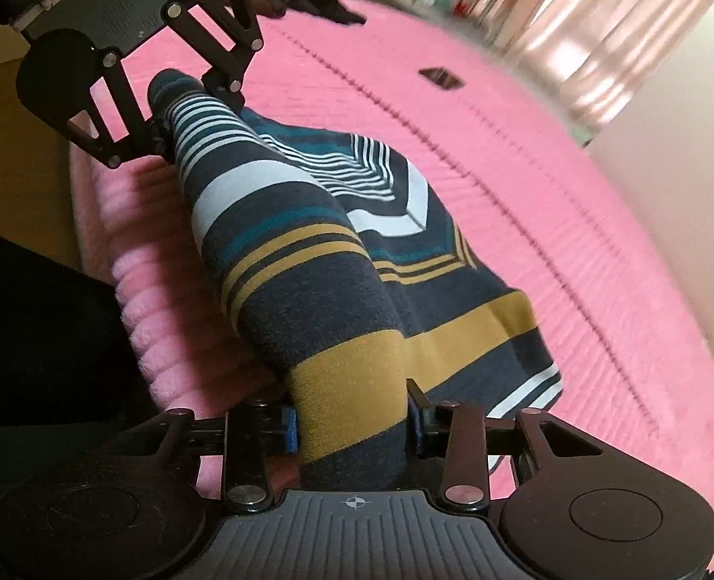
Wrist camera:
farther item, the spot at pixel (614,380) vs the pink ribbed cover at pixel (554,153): pink ribbed cover at pixel (554,153)
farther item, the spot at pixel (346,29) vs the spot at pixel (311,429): spot at pixel (346,29)
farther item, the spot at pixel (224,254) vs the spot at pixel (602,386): spot at pixel (602,386)
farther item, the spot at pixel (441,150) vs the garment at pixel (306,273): spot at pixel (441,150)
